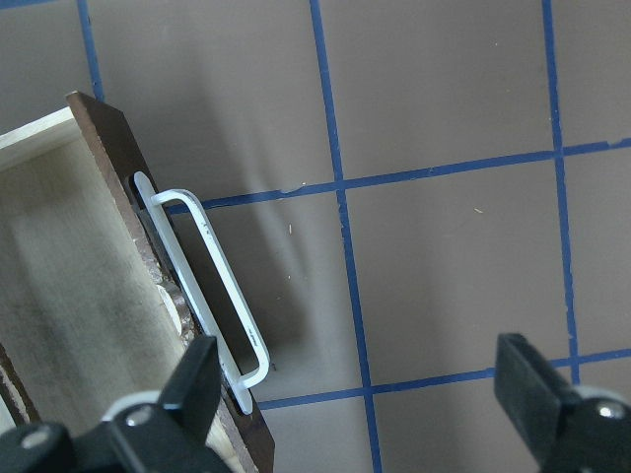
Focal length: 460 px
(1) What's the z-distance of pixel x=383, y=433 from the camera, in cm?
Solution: 53.1 centimetres
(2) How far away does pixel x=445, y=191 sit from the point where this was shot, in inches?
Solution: 19.5 inches
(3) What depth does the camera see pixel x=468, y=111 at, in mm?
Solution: 486 millimetres
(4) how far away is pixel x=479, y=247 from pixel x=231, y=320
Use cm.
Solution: 28.4 centimetres
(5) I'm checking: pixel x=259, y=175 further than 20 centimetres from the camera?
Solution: yes
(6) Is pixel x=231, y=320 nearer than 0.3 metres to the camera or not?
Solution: no
